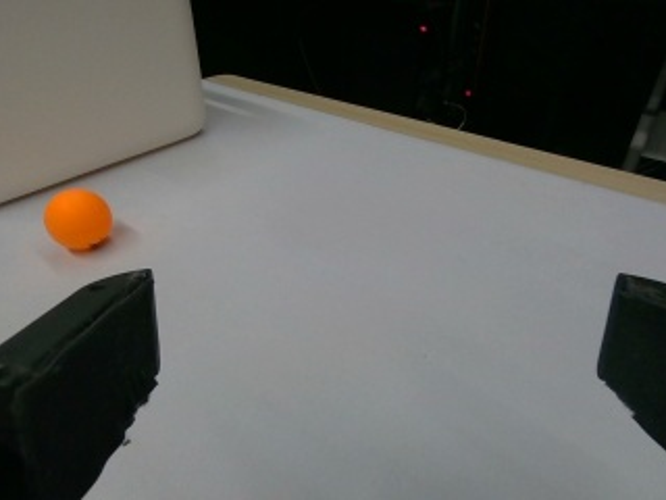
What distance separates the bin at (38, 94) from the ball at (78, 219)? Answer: 12.9 cm
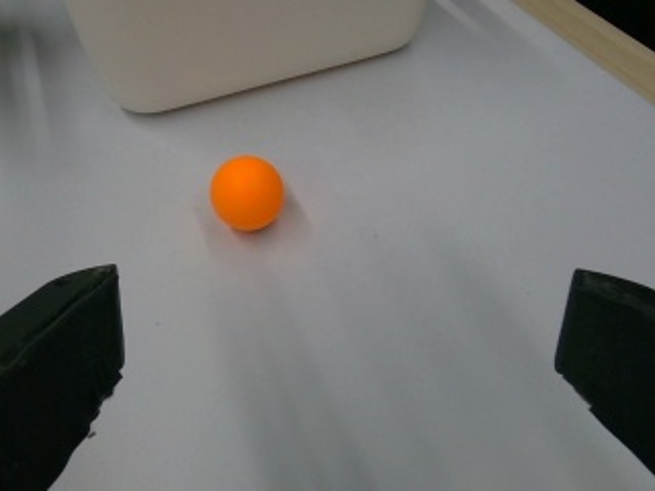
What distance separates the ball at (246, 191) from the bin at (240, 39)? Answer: 11.5 cm
